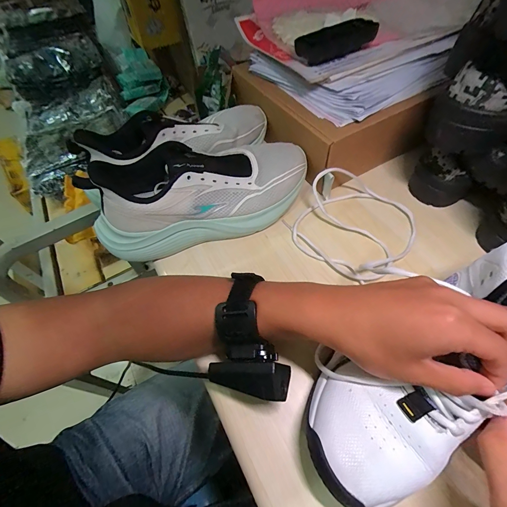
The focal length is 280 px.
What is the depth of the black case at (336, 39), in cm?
39.4
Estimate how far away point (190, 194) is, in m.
0.31
